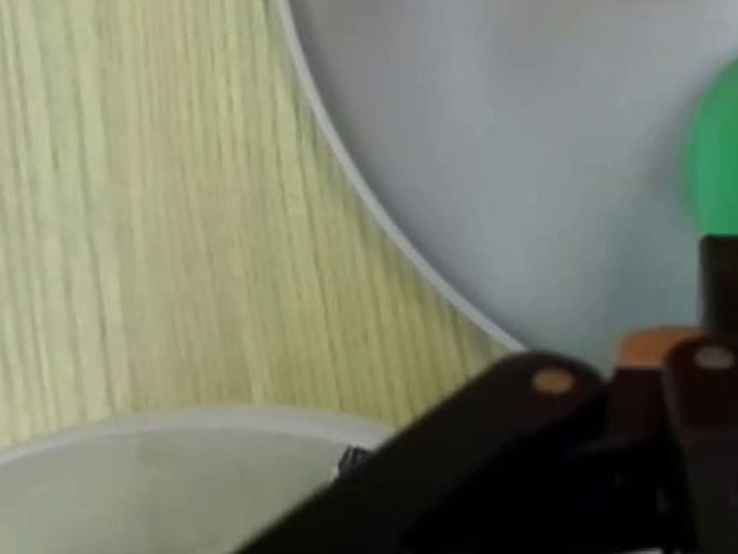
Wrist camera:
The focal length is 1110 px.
Tell me the distance from the camera to the spot at pixel (520, 82). Measure in meters. Number only.
Answer:
0.263
What is the direct line distance between the spot at pixel (351, 230) and the spot at pixel (418, 347), in meters? Number only.
Answer:
0.033
Find the distance between the spot at pixel (195, 380) and the camera. Measure in meters. Number only.
Answer:
0.280
From the camera, how far is the spot at pixel (266, 37), in meters? Number only.
Answer:
0.270
